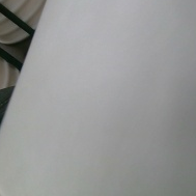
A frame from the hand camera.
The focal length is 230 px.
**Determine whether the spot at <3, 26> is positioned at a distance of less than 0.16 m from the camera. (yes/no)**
No

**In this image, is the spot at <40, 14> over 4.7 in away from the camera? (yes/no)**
Yes

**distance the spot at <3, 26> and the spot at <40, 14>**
35 mm

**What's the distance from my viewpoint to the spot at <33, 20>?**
226 mm

